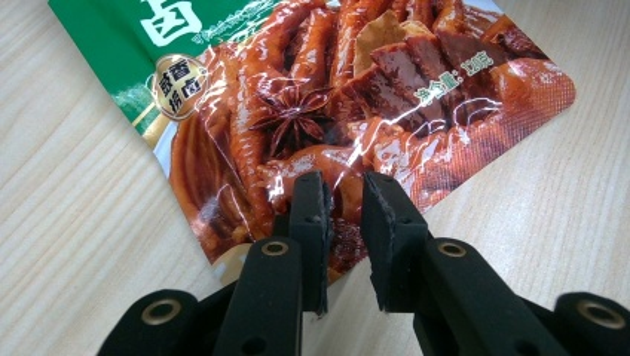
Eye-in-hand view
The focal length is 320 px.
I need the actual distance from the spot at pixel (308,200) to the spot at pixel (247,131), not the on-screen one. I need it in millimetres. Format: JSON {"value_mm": 54}
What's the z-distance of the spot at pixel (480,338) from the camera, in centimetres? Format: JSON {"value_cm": 4.6}
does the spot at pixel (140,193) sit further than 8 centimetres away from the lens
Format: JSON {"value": true}
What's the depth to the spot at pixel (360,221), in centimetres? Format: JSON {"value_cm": 10.1}
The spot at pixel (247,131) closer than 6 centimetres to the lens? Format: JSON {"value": false}
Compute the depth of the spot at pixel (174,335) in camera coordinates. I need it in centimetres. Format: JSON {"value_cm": 5.0}
